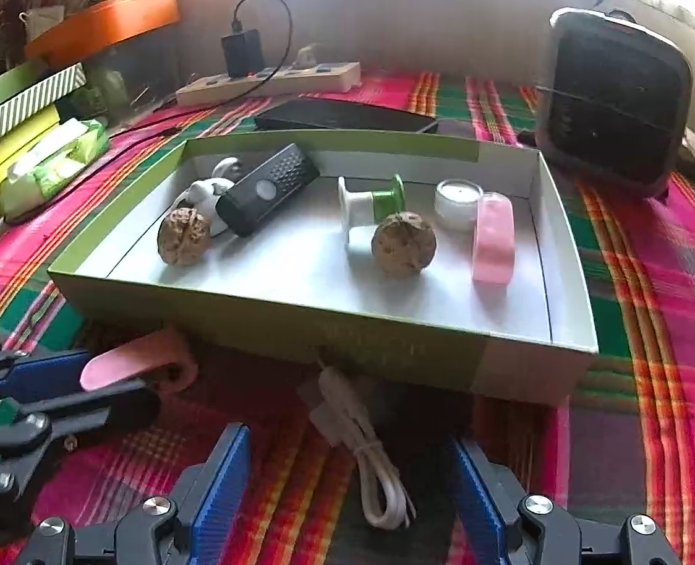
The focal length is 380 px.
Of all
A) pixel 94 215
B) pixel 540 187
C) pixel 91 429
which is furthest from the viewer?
pixel 94 215

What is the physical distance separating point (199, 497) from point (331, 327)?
0.07m

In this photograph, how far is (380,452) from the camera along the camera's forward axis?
0.367ft

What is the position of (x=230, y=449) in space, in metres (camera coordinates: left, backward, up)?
(0.033, -0.096, -0.046)

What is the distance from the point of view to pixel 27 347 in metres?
0.17

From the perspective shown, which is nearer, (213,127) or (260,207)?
(260,207)

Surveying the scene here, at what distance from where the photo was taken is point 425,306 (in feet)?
0.53

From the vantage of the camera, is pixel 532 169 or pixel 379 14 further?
pixel 379 14

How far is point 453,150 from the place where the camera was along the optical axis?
0.21m

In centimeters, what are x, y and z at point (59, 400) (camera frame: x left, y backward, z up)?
(9.3, -9.2, -3.4)

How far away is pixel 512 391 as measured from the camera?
120 mm

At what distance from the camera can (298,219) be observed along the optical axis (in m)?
0.21

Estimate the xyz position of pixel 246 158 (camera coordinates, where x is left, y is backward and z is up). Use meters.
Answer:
(0.069, -0.250, 0.088)

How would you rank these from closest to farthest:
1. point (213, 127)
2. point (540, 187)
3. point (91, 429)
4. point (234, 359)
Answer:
point (91, 429) < point (234, 359) < point (540, 187) < point (213, 127)

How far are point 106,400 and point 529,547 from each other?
0.13 metres

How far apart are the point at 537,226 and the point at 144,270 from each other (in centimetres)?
22.1

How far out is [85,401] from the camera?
3.83 inches

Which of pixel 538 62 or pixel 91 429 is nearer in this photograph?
pixel 91 429

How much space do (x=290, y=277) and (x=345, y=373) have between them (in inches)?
2.47

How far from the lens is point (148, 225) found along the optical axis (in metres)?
0.23

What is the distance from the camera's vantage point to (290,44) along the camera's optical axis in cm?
52.9

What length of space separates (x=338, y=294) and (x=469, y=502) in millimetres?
107

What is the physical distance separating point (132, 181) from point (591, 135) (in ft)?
1.24
